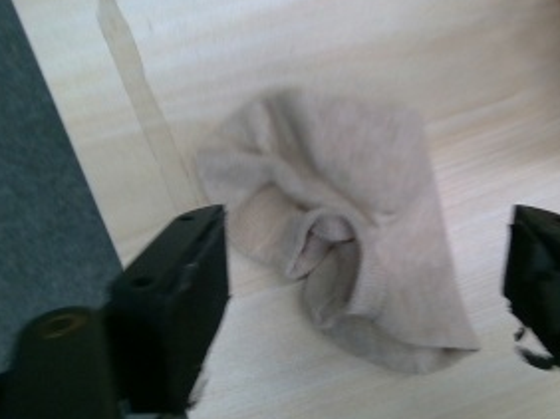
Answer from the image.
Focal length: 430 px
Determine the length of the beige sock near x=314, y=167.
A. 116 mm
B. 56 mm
A. 116 mm
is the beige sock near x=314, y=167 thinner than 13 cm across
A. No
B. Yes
B. Yes
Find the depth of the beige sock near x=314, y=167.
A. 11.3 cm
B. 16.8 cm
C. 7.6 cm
B. 16.8 cm
